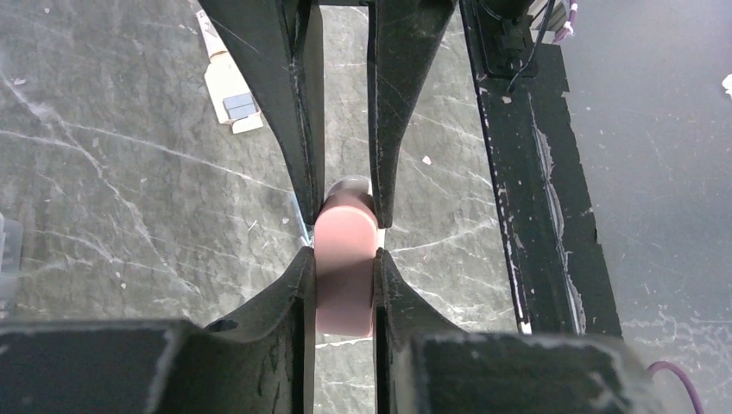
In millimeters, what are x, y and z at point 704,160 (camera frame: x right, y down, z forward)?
(444, -63, 482)

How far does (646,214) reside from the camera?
441 millimetres

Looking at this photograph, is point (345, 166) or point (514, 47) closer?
point (345, 166)

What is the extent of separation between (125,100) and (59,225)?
12.6 cm

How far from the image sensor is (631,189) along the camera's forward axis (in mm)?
444

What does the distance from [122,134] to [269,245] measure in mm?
169

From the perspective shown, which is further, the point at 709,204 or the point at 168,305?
the point at 709,204

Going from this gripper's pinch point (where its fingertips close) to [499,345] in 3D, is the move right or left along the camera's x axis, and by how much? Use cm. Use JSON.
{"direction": "right", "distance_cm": 1.8}

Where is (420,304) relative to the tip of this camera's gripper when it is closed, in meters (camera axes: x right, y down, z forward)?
(0.019, 0.005, -0.061)

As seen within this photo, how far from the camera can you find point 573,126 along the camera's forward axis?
44.6cm

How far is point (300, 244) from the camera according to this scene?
351mm

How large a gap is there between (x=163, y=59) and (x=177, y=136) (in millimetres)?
82

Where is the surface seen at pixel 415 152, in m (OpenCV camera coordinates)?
(0.054, -0.061, 0.398)

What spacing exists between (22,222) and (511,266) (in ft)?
1.476

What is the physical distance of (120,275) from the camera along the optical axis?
0.313 meters

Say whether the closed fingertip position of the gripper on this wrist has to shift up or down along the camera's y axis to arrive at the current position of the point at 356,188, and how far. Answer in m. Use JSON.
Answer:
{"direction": "up", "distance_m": 0.025}

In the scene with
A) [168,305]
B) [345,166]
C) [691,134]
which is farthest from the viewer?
[691,134]

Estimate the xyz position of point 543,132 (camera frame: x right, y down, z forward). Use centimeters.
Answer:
(20.8, -9.0, 43.2)

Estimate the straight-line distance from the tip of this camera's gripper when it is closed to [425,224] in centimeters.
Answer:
24.2

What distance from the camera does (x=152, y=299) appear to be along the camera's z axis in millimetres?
315

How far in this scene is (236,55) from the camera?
88 mm

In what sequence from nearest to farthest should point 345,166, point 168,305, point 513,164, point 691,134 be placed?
point 168,305 → point 345,166 → point 513,164 → point 691,134

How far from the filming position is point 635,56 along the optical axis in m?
0.497

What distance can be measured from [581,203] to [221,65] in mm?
416

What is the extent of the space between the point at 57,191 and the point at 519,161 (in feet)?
1.485

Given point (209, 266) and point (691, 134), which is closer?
point (209, 266)

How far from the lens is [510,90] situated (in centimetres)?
43.6
